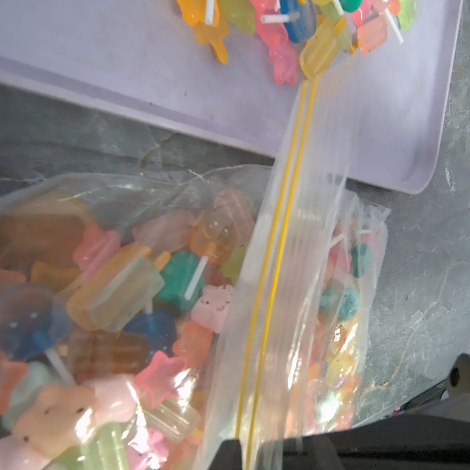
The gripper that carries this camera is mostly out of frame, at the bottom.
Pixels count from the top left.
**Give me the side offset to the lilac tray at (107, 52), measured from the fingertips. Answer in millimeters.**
56 millimeters to the left, roughly.

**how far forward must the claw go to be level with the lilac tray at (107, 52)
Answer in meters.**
Around 0.071 meters to go.

